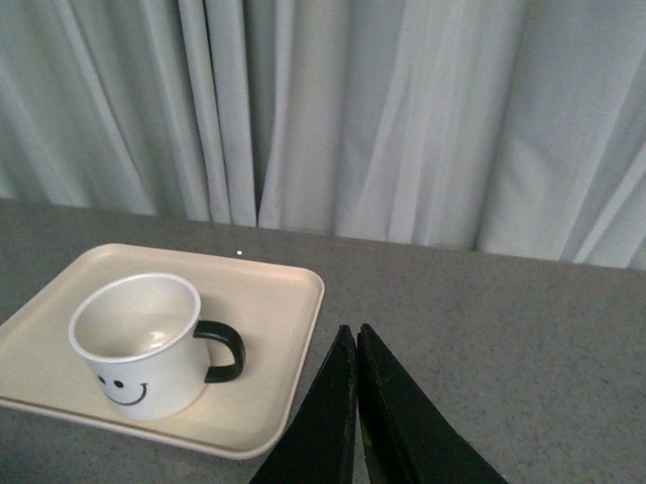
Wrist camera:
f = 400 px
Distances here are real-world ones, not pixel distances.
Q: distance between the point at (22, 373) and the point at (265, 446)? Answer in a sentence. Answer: I get 24.4 cm.
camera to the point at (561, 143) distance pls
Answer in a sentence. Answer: Its depth is about 39.7 cm.
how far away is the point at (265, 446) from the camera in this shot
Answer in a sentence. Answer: I'd say 30.3 cm.
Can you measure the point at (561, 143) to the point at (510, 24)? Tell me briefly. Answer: approx 12.6 cm
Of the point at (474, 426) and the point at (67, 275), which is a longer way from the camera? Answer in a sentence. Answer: The point at (67, 275) is further away.
